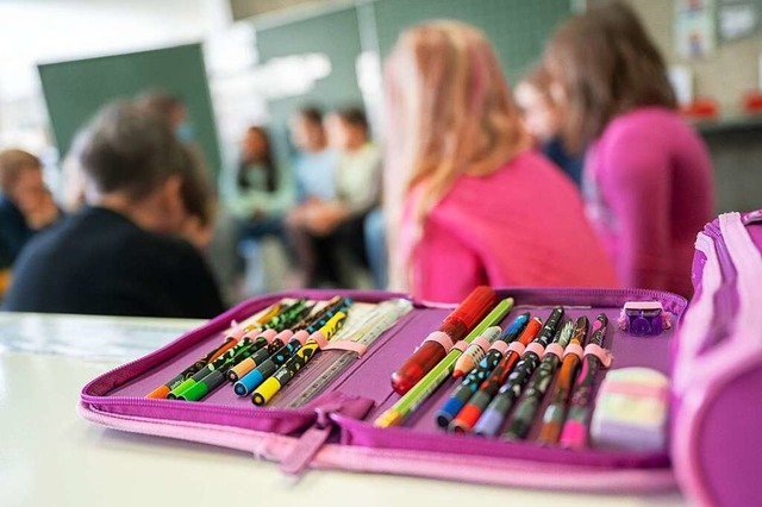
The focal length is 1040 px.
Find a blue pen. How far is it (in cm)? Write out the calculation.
Location: (479, 374)
Edge pixels: (438, 424), (528, 312)
Apparent size = sqrt((528 - 438)**2 + (424 - 312)**2) = 144 px
Real size ~ 6.9 cm
Distance = focal length * real size / apparent size = 1040 * 6.9 / 144 = 49.8 cm
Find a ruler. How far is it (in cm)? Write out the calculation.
Location: (347, 357)
Edge pixels: (283, 407), (403, 299)
Apparent size = sqrt((403 - 283)**2 + (407 - 299)**2) = 161 px
Real size ~ 9.1 cm
Distance = focal length * real size / apparent size = 1040 * 9.1 / 161 = 58.8 cm
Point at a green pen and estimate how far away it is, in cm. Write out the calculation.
Location: (438, 373)
Edge pixels: (379, 426), (512, 298)
Apparent size = sqrt((512 - 379)**2 + (426 - 298)**2) = 185 px
Real size ~ 8.9 cm
Distance = focal length * real size / apparent size = 1040 * 8.9 / 185 = 50.0 cm
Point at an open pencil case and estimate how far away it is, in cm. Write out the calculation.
Location: (374, 393)
Edge pixels: (83, 402), (669, 369)
Apparent size = sqrt((669 - 83)**2 + (402 - 369)**2) = 587 px
Real size ~ 27.9 cm
Distance = focal length * real size / apparent size = 1040 * 27.9 / 587 = 49.4 cm
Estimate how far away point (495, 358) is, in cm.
52.0
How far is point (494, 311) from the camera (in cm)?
59.3
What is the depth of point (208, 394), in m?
0.536
